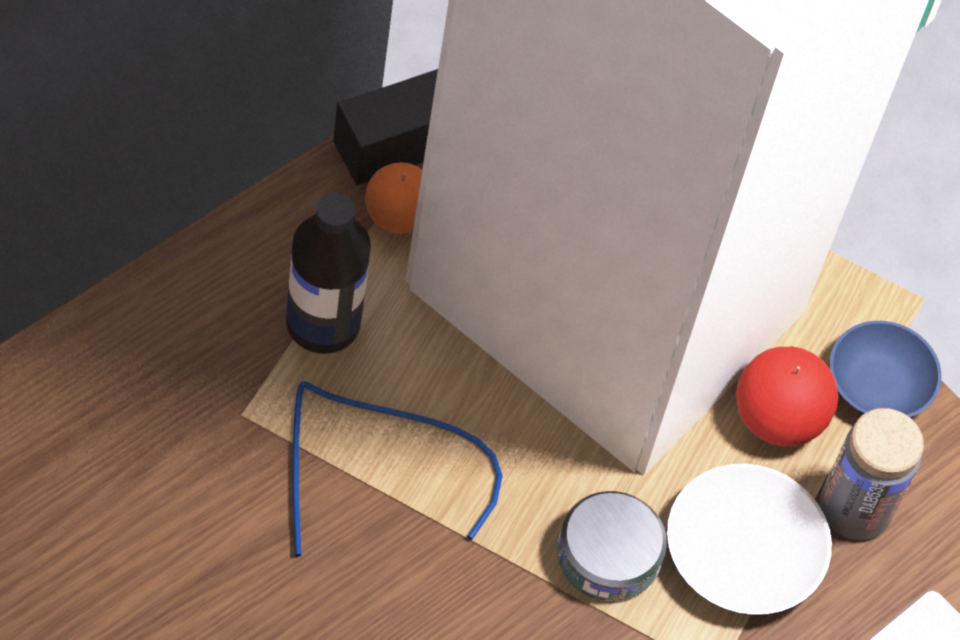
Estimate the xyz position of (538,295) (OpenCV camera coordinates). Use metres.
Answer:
(0.046, -0.019, 2.256)

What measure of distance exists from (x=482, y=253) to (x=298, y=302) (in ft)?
0.522

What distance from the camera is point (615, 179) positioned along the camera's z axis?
2.062 meters

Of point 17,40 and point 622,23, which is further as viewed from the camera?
point 17,40

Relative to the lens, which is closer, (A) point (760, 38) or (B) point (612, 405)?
(A) point (760, 38)

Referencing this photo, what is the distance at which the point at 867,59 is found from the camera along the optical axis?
2.019m

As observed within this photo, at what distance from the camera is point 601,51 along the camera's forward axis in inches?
77.38

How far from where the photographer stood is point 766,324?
7.678ft

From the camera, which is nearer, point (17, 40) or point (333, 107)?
point (17, 40)

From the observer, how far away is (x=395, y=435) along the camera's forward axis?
233.5 cm

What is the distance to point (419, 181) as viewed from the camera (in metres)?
2.398

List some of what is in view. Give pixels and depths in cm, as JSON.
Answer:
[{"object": "can", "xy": [611, 546], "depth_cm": 226.5}]

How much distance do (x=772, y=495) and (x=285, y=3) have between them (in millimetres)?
739

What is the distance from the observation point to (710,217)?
2007 millimetres

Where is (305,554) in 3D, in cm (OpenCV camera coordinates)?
(-13.9, 18.7, 227.5)

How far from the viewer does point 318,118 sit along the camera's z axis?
9.741 ft

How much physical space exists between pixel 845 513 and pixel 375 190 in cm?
47.6

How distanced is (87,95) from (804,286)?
69.7 centimetres
